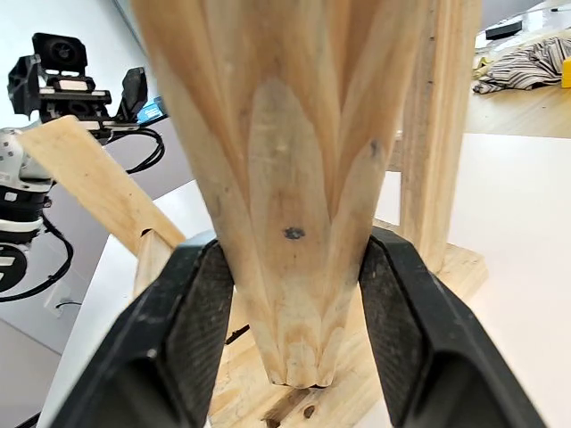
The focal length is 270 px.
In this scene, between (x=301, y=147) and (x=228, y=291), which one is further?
(x=228, y=291)

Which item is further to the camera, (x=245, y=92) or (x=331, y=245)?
(x=331, y=245)

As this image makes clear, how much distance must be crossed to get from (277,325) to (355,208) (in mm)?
57

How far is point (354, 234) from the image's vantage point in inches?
2.84

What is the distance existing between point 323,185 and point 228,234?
2.8cm

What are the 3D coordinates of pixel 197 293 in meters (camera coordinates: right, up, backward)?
(-0.022, -0.017, -0.064)

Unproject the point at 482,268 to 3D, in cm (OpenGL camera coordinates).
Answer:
(16.1, -3.8, -22.8)

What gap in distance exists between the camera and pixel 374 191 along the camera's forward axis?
0.066 meters

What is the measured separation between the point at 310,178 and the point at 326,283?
1.48 inches

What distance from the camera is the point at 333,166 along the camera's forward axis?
0.060 m

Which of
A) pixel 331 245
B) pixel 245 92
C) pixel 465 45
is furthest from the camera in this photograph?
pixel 465 45

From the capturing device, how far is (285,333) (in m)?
0.104

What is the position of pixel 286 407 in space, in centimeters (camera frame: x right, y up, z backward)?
(-0.2, -11.8, -17.5)

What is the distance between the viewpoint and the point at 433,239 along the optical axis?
20.3 cm

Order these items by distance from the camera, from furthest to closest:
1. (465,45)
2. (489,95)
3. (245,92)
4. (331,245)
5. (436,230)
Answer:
1. (489,95)
2. (436,230)
3. (465,45)
4. (331,245)
5. (245,92)

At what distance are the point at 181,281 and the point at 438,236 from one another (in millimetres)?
196

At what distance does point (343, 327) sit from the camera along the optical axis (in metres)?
0.111

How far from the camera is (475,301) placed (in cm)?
21.9

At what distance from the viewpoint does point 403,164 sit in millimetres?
176

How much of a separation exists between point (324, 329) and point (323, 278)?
32mm

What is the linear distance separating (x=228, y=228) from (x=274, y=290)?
2.7 cm

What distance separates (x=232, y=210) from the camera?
2.61 inches
